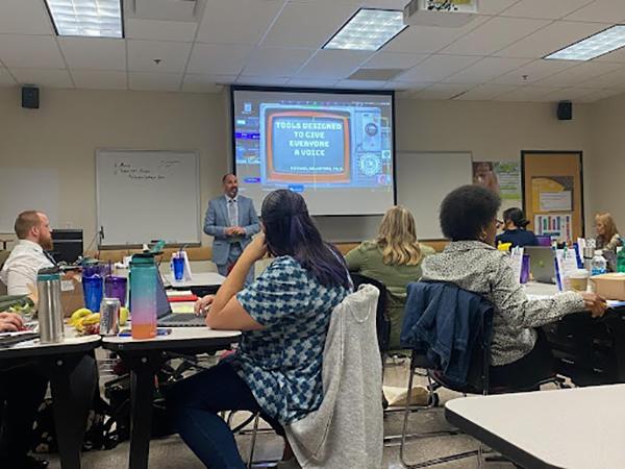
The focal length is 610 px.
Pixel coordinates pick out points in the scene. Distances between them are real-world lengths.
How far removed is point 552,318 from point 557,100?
6.02 m

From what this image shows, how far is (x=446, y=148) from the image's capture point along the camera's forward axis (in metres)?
7.21

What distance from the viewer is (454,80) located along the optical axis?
6.30 metres

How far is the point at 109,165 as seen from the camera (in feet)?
20.6

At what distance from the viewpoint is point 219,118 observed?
6.57 m

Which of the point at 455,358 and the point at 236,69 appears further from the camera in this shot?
the point at 236,69

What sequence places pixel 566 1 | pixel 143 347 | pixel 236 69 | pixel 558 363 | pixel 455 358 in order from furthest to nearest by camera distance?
1. pixel 236 69
2. pixel 566 1
3. pixel 558 363
4. pixel 455 358
5. pixel 143 347

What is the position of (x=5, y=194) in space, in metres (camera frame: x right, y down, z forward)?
(-3.05, -0.40, 6.03)

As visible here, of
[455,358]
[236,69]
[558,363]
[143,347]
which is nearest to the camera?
[143,347]

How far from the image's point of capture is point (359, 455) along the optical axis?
6.09 feet

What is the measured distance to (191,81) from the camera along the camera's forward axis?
605 centimetres

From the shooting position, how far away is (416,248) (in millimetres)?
3371

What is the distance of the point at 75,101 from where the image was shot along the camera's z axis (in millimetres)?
6191

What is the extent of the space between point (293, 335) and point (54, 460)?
5.08 feet

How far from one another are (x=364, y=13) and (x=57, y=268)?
321cm

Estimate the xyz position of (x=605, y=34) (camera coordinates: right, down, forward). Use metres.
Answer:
(2.44, -1.66, 5.05)

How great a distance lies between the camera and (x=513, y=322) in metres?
2.24

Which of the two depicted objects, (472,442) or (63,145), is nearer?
(472,442)

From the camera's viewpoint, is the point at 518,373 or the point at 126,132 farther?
the point at 126,132

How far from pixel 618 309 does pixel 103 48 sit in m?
4.26

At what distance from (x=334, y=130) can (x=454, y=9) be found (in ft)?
8.99

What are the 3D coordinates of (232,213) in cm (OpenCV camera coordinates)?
(-76, -20, 582)

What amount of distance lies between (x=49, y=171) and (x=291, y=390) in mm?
5121
